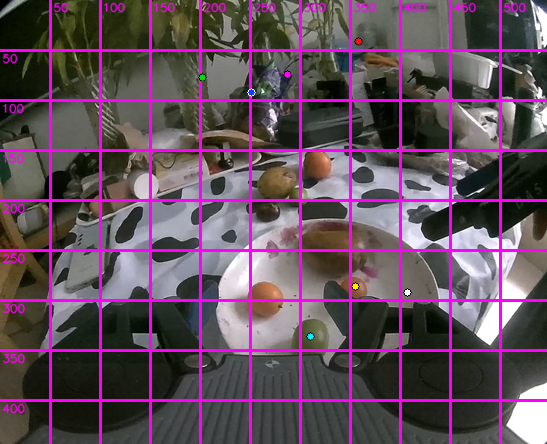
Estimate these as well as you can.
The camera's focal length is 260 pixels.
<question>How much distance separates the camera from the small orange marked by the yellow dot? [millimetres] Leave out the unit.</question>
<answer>214</answer>
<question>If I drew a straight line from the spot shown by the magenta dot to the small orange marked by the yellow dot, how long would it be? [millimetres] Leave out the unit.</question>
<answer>565</answer>
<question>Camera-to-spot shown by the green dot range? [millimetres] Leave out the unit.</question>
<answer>519</answer>
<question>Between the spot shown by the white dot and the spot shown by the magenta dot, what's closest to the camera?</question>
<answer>spot shown by the white dot</answer>
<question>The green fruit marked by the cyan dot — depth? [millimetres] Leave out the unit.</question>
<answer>175</answer>
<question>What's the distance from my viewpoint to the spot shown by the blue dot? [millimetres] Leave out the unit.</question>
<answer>543</answer>
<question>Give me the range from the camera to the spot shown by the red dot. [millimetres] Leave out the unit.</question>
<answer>1034</answer>
